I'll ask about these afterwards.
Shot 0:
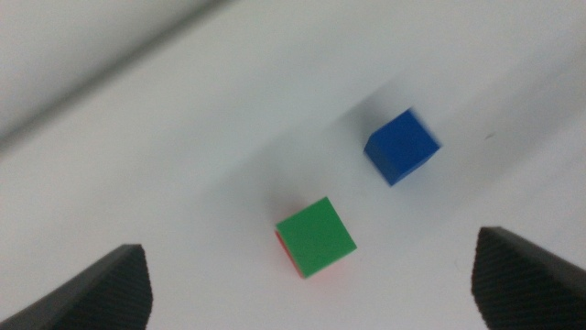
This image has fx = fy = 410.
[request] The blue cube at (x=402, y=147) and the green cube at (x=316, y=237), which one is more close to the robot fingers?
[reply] green cube
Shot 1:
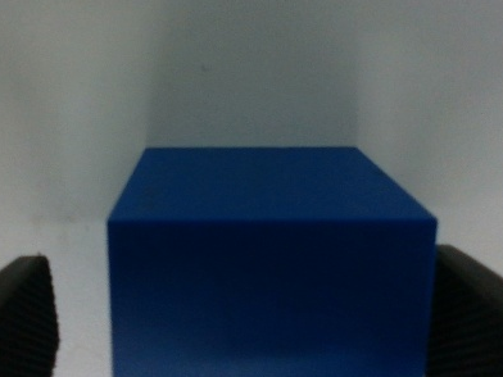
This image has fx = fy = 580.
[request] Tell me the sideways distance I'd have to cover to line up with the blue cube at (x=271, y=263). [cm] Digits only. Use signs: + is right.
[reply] 0.4
